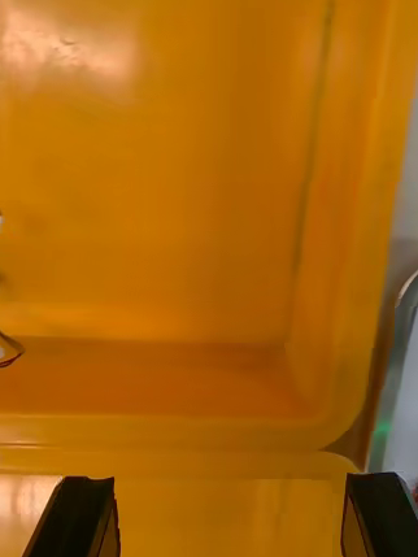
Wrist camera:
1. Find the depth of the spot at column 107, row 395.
236 mm, roughly.
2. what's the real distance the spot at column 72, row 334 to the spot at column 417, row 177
approx 203 mm
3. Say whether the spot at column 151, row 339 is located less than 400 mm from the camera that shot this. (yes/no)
Yes
